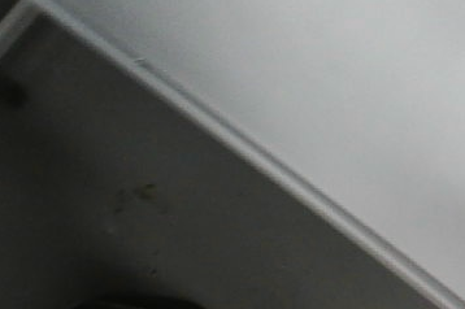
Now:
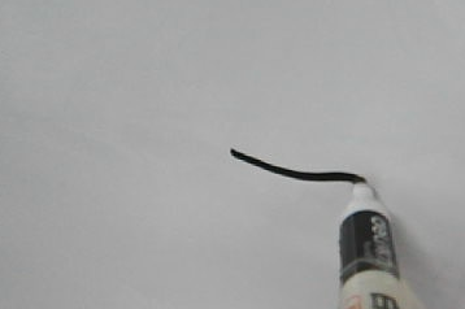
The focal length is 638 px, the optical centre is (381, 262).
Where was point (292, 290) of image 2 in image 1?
out of view
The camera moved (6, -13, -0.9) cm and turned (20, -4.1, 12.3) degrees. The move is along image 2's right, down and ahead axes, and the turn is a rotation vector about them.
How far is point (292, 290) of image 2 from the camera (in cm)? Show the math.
Match in image 1: out of view, so can't triangulate
Estimated depth ≈ 24.5 cm
